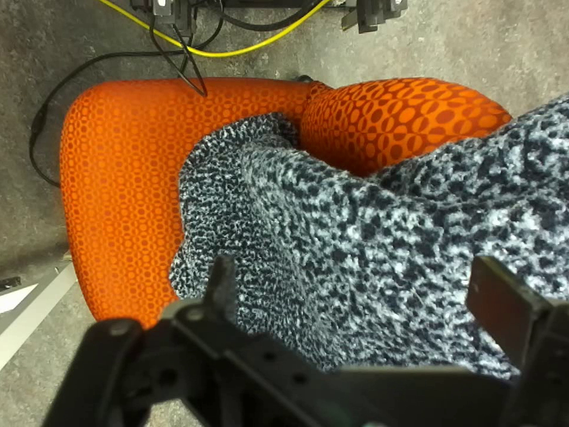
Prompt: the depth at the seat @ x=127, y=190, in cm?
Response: 72.8 cm from the camera.

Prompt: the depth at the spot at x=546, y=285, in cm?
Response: 24.7 cm from the camera.

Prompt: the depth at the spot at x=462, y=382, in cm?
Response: 9.5 cm from the camera.

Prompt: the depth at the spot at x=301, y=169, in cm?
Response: 32.0 cm from the camera.

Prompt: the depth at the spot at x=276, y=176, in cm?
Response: 34.5 cm from the camera.

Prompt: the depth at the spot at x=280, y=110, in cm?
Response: 68.8 cm from the camera.

